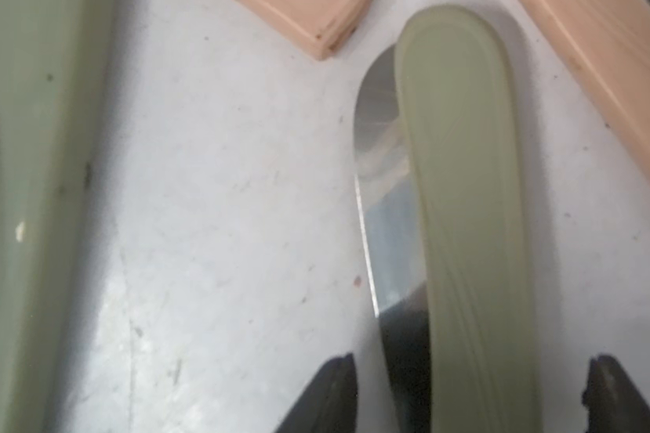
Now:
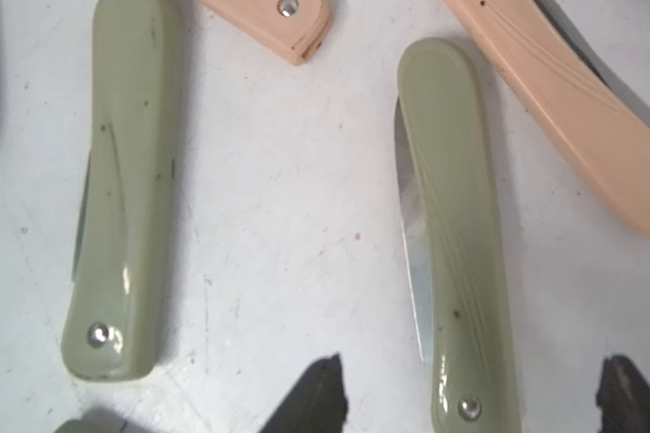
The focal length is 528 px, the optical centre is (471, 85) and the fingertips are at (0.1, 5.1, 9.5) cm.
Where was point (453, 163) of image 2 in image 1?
[470, 181]
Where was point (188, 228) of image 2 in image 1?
[109, 251]
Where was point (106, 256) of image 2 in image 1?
out of view
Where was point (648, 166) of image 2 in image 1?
out of view
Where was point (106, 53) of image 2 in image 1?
out of view
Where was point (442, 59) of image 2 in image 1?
[461, 34]
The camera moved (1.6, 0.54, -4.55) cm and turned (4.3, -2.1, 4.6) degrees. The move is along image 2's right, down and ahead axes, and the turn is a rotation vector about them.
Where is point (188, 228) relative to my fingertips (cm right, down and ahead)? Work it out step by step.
In image 1: (109, 251)
Lens distortion: small
Without the rotation = (109, 251) rotated by (-4.3, 2.1, -4.6) degrees = (143, 319)
Parallax in y = 319 - 228 = 91 px
Pixels from centre = 319 - 85 = 234 px
Depth = (focal length * move down - pixels from centre * move ahead) / parallax = (528 * 0.54 - 234 * (-4.55)) / 91 = (285.12 - (-1064.7)) / 91 = 1349.82 / 91 = 14.8 cm
Right of the camera: about -8.0 cm
Down from the camera: about 3.7 cm
Offset = (right, down, depth) - fingertips = (-8.0, 3.7, 14.8) - (0.1, 5.1, 9.5) = (-8.1, -1.4, 5.3) cm
Between the fingers? no
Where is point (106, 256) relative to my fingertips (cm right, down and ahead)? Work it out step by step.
In image 1: out of view, so can't triangulate
Estimated depth: about 13.5 cm
Right of the camera: about -9.3 cm
Down from the camera: about 4.1 cm
Offset = (right, down, depth) - fingertips = (-9.3, 4.1, 13.5) - (0.1, 5.1, 9.5) = (-9.4, -1.0, 4.0) cm
Between the fingers? no
